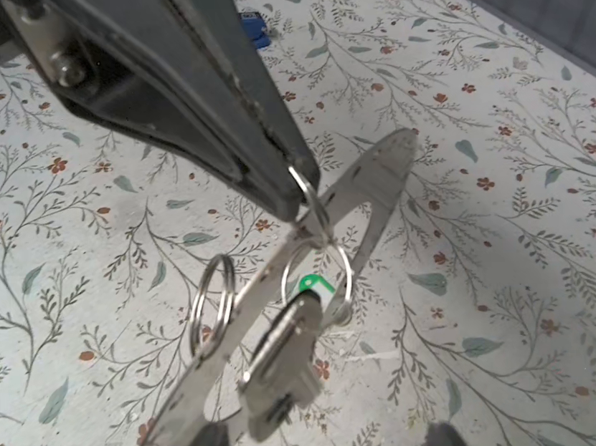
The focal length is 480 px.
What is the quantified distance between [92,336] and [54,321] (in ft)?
0.118

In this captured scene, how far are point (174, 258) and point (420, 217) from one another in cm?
22.1

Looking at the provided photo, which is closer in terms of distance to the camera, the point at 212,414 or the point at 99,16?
the point at 99,16

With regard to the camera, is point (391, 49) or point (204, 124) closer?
point (204, 124)

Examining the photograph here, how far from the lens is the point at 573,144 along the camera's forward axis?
49.0 centimetres

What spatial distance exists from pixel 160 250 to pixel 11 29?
33.3 cm

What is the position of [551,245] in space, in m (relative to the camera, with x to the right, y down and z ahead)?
(0.227, 0.017, 0.420)

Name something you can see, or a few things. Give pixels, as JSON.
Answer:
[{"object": "small split ring", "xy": [314, 202]}, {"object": "keyring", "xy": [380, 173]}, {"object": "silver key", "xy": [283, 366]}]

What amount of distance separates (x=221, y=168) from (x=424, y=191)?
379 millimetres

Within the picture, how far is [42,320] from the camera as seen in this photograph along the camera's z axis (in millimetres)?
401

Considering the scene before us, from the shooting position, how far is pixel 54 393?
36.6 cm

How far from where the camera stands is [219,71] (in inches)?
3.60

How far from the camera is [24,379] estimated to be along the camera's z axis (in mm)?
373

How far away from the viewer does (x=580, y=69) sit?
0.562 m

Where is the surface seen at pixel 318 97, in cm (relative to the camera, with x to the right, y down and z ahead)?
(2.4, -13.8, 54.7)

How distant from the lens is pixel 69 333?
39.3 centimetres

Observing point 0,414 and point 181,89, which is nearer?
point 181,89

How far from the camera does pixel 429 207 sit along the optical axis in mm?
449
